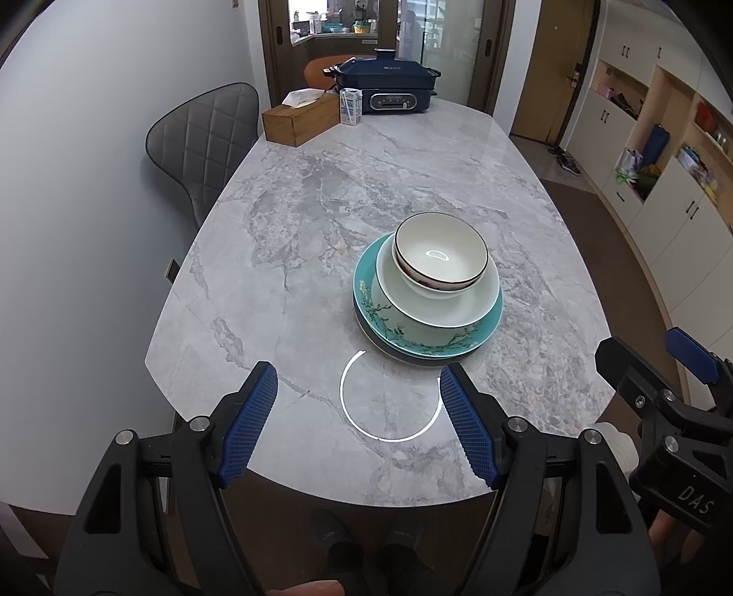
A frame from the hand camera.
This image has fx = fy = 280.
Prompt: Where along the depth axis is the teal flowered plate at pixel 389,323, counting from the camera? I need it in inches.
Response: 14.2

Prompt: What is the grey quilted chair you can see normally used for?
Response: Sitting on

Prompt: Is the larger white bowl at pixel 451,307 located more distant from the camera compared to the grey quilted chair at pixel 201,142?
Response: No

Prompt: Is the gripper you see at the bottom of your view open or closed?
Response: The gripper is open.

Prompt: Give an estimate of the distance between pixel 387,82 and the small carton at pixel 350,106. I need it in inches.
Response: 6.1

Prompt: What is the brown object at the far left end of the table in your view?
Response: A wooden tissue box

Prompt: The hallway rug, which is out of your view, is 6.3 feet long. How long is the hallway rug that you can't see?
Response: The hallway rug is 6.3 feet long.

